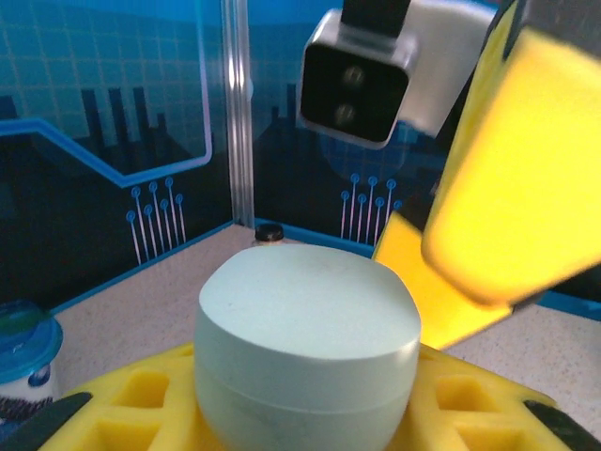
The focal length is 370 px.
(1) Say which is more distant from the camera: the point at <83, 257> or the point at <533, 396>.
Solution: point at <83, 257>
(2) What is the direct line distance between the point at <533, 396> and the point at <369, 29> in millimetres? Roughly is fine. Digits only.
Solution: 122
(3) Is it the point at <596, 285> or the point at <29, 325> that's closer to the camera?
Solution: point at <29, 325>
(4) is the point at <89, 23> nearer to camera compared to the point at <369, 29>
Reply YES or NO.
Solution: NO
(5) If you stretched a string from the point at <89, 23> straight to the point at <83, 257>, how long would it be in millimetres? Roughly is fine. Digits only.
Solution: 347
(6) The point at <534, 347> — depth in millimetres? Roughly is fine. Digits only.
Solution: 468
